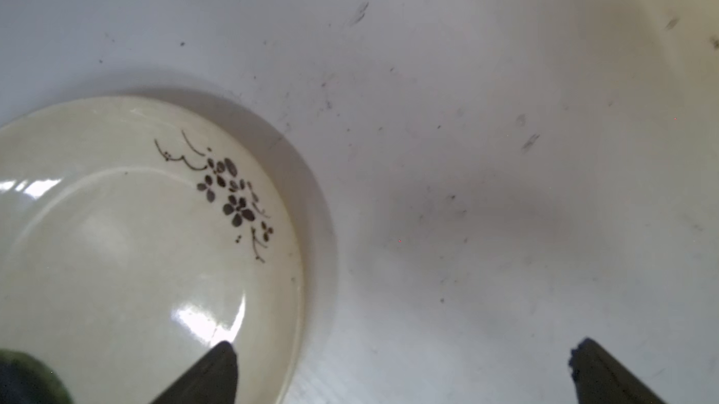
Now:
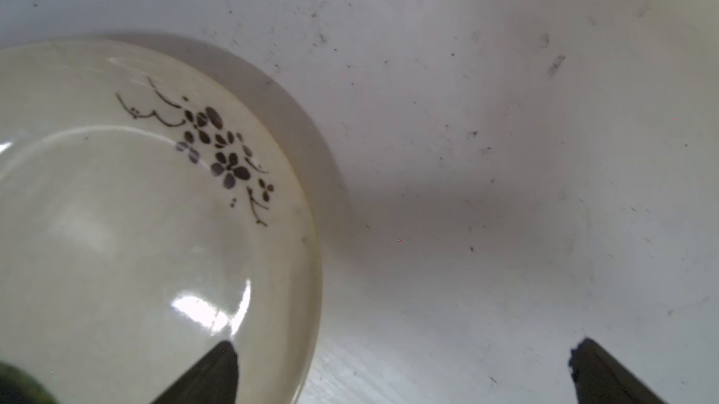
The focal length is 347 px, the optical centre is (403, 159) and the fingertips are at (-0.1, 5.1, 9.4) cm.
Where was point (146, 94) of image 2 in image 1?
[178, 142]
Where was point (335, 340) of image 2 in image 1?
[313, 370]
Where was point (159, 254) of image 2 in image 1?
[172, 277]
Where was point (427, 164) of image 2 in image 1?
[409, 220]
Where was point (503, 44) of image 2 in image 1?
[484, 121]
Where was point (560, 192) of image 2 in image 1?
[527, 257]
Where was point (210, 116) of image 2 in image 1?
[228, 165]
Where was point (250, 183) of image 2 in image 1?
[254, 223]
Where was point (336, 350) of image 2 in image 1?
[312, 380]
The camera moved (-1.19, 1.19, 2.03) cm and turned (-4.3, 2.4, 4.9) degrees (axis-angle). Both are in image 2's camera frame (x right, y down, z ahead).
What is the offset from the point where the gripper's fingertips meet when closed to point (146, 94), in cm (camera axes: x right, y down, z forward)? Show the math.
In image 1: (178, 142)
Lens distortion: small, but non-square pixels can throw off triangulation
Depth by eye ≈ 11.7 cm
Right of the camera ≈ -8.7 cm
Down from the camera ≈ -2.0 cm
From the fingertips = (right, down, depth) − fingertips = (-8.7, -2.0, 11.7) − (-0.1, 5.1, 9.4) = (-8.6, -7.1, 2.3) cm
Between the fingers? no
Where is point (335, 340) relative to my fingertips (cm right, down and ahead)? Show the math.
In image 1: (313, 370)
Lens distortion: small, but non-square pixels can throw off triangulation
Depth by eye ≈ 12.8 cm
Right of the camera ≈ -2.5 cm
Down from the camera ≈ 6.2 cm
From the fingertips = (right, down, depth) − fingertips = (-2.5, 6.2, 12.8) − (-0.1, 5.1, 9.4) = (-2.4, 1.1, 3.4) cm
Between the fingers? no
